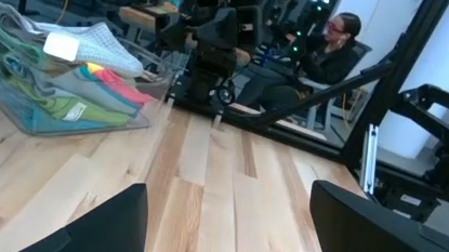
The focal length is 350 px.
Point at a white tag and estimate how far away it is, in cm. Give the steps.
Pixel: (61, 45)
Opposite edges: (45, 40), (77, 50)
Size in the image = √((77 − 45)² + (50 − 40)²) = 34 px
Actual size ≈ 3.7 cm
Depth = focal length × actual size / size in the image = 350 × 3.7 / 34 = 38.1 cm
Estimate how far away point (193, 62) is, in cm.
72.8
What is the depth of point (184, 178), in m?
0.489
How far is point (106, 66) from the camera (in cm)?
46.8
